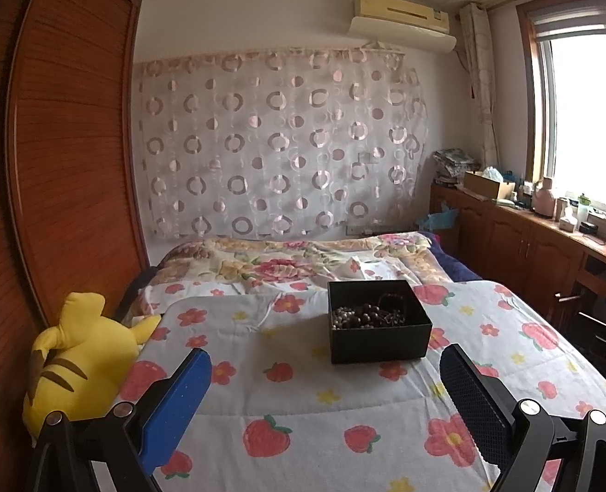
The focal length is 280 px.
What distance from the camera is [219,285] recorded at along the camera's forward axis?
109.1 centimetres

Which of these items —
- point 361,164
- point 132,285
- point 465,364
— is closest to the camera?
point 465,364

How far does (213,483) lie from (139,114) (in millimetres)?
2360

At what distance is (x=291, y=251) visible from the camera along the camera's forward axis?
144.4 centimetres

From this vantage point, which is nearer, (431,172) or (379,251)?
(379,251)

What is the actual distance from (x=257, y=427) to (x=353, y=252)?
119.2cm

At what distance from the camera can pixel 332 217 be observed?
224.8 centimetres

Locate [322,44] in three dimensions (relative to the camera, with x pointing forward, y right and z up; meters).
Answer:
(1.781, 0.111, 1.554)

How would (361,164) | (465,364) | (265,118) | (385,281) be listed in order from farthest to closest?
1. (361,164)
2. (265,118)
3. (385,281)
4. (465,364)

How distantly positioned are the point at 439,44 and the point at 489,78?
1.582ft

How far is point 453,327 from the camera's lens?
1.278 ft

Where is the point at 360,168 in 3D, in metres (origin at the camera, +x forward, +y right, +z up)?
(2.133, 0.437, 0.607)

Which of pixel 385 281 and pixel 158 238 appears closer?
pixel 385 281

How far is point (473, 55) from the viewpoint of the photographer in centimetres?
159.4

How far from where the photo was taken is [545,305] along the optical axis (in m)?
1.065

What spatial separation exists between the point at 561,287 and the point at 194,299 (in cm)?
155.4

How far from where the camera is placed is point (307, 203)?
7.185 feet

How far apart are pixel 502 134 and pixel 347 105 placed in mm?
1250

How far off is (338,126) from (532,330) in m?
1.966

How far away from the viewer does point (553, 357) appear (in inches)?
10.96

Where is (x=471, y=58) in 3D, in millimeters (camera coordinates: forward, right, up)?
(1631, 1309, 1579)

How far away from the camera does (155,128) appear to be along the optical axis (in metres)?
1.845

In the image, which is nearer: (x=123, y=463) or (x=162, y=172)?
(x=123, y=463)
